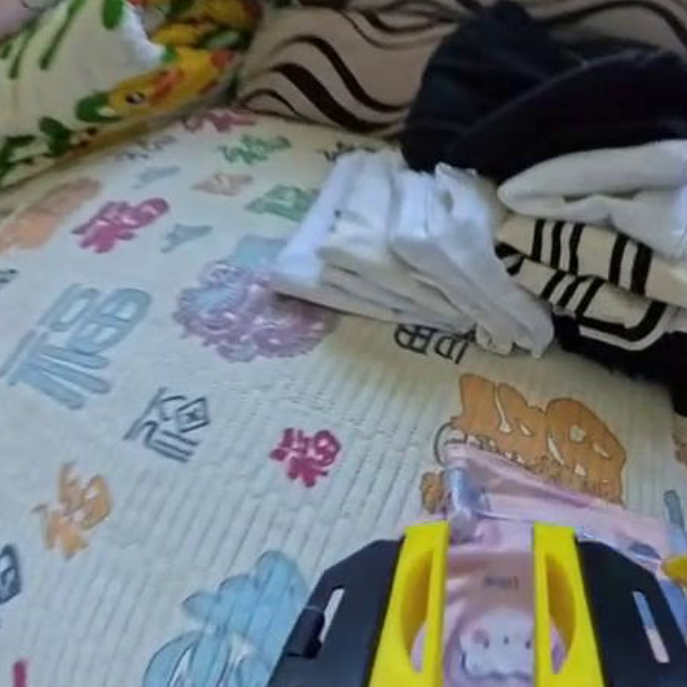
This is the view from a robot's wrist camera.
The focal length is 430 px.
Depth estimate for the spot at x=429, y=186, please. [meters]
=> 0.431
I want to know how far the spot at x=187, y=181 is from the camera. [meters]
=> 0.668
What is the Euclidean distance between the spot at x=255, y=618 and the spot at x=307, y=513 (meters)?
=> 0.086
